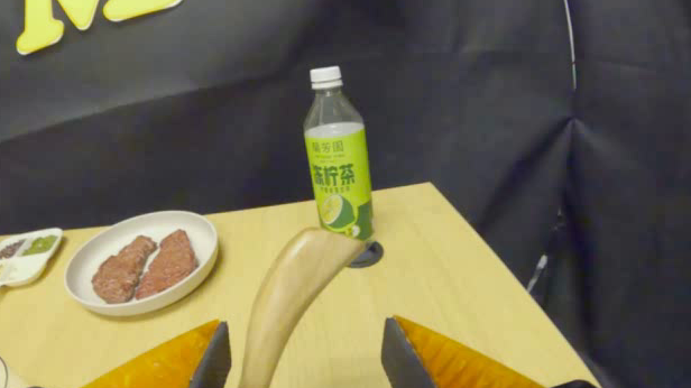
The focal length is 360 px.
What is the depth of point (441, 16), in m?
0.534
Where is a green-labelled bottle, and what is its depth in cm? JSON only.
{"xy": [338, 163], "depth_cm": 34.1}
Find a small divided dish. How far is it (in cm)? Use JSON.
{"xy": [16, 257], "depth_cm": 42.9}
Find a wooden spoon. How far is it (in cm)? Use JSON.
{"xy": [280, 312], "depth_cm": 13.9}
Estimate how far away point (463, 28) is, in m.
0.541
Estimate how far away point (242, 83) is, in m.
0.566
